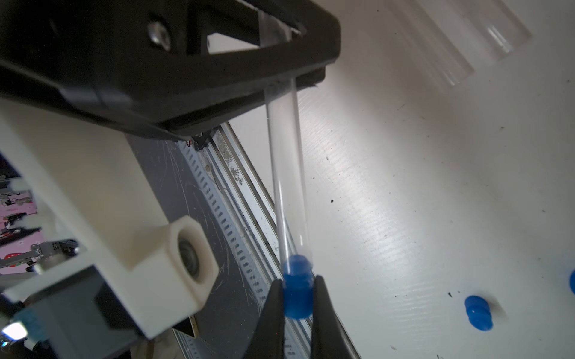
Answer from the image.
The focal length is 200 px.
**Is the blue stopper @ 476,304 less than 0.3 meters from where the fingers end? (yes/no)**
yes

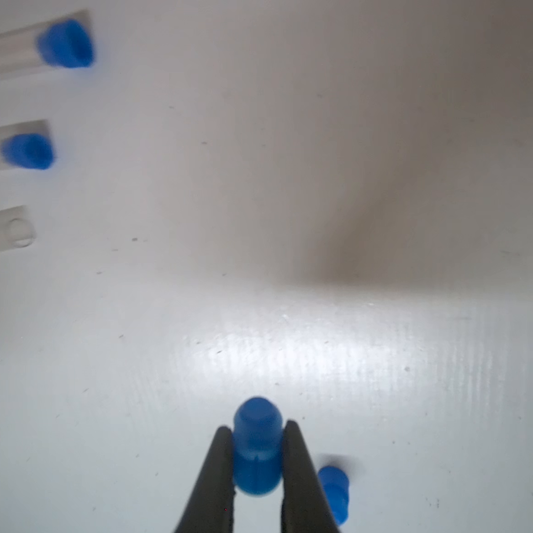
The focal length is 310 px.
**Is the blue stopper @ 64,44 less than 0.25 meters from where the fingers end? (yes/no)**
yes

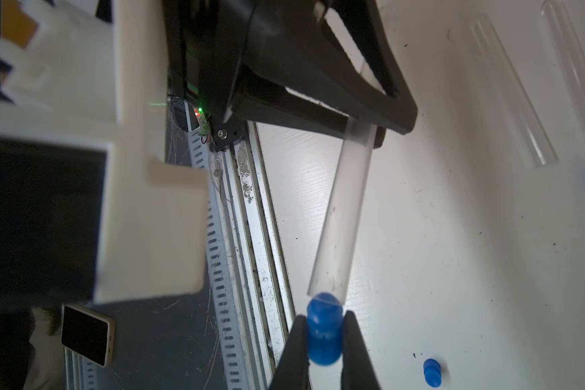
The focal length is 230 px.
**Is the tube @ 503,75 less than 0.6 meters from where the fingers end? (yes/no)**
yes

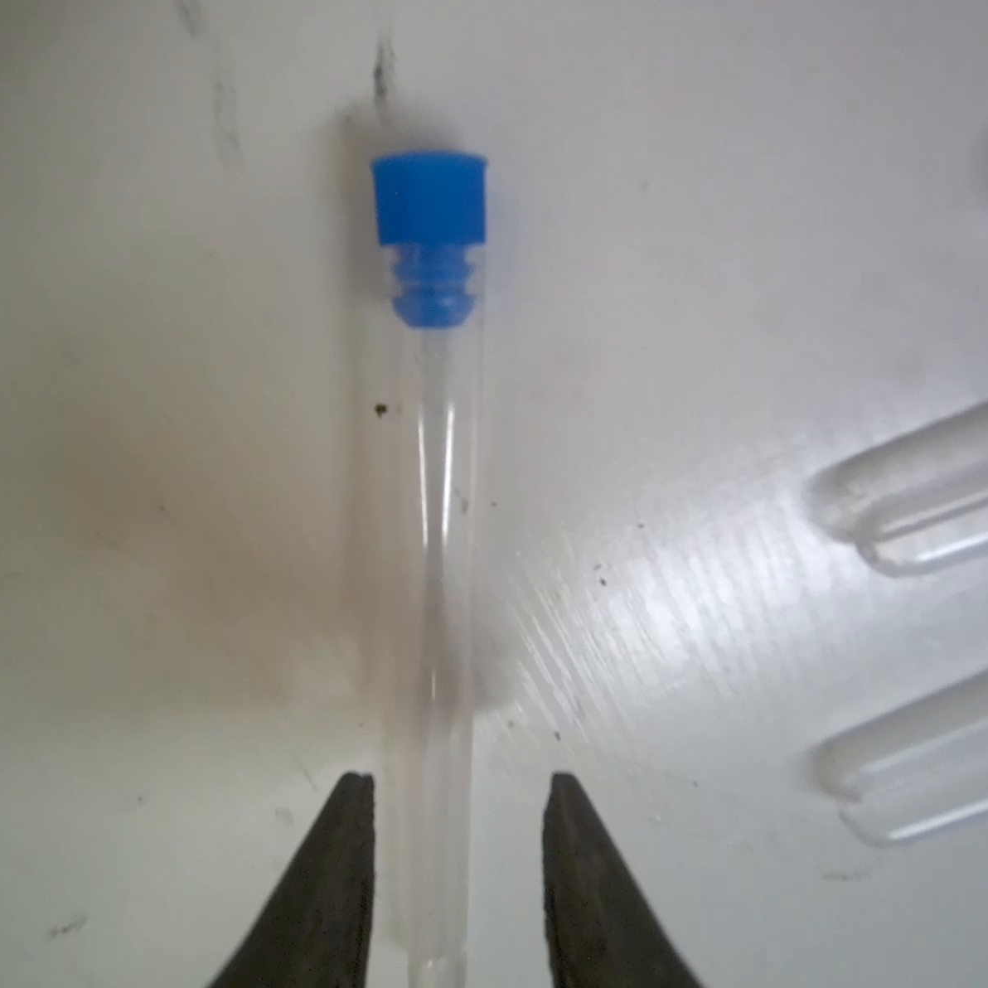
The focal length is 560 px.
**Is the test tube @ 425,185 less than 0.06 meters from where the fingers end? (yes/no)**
no

